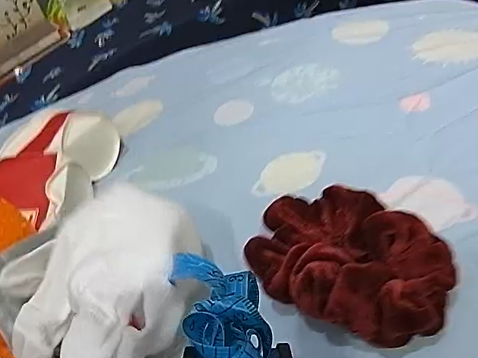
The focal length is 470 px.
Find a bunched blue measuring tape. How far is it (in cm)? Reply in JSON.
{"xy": [232, 344], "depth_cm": 11.9}
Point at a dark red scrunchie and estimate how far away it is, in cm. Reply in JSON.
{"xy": [353, 265], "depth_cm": 16.9}
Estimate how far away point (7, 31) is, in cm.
77.3
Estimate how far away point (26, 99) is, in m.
0.608
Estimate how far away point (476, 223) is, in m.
0.199
